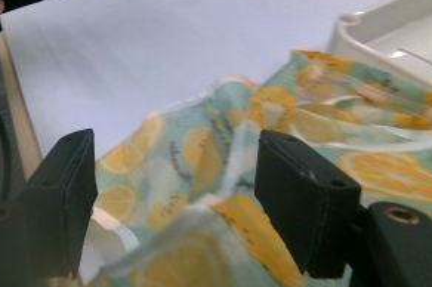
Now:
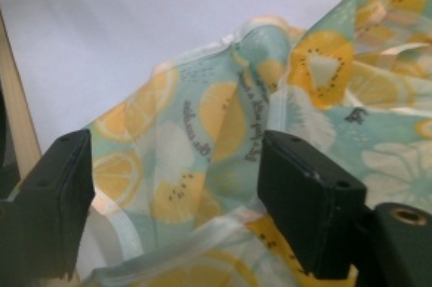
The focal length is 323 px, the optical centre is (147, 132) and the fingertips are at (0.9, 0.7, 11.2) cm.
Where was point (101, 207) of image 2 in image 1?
[106, 224]
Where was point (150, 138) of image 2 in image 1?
[143, 170]
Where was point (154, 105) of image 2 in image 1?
[146, 145]
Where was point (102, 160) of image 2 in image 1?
[105, 190]
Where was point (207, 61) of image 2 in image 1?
[187, 111]
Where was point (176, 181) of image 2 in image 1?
[166, 201]
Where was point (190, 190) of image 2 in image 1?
[177, 207]
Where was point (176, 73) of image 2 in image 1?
[163, 119]
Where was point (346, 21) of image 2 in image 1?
[289, 79]
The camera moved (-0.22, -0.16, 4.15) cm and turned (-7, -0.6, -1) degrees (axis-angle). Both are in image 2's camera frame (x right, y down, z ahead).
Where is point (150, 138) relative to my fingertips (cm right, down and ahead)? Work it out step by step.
Match in image 1: (143, 170)
Lens distortion: small
Corrected for the turn = (143, 170) rotated by (7, 0.6, 1) degrees = (146, 130)
Parallax in y = 130 - 138 = -8 px, too small to triangulate
Depth: about 16.3 cm
Right of the camera = (x - centre x) * depth / focal length = (150 - 147) * 16.3 / 323 = 0.2 cm
Down from the camera = (y - centre y) * depth / focal length = (138 - 132) * 16.3 / 323 = 0.3 cm
From the fingertips = (right, down, depth) - fingertips = (0.2, 0.3, 16.3) - (0.9, 0.7, 11.2) = (-0.7, -0.4, 5.1) cm
Would the fingertips close on that exact spot? no
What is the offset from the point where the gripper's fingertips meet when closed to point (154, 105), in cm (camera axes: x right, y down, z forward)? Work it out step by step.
Match in image 1: (146, 145)
Lens distortion: small
Corrected for the turn = (146, 145) rotated by (7, 0.6, 1) degrees = (150, 105)
Parallax in x = 150 - 154 = -4 px, too small to triangulate
Depth: about 16.8 cm
Right of the camera = (x - centre x) * depth / focal length = (154 - 147) * 16.8 / 323 = 0.4 cm
Down from the camera = (y - centre y) * depth / focal length = (105 - 132) * 16.8 / 323 = -1.4 cm
From the fingertips = (right, down, depth) - fingertips = (0.4, -1.4, 16.8) - (0.9, 0.7, 11.2) = (-0.5, -2.1, 5.6) cm
Would the fingertips close on that exact spot? no
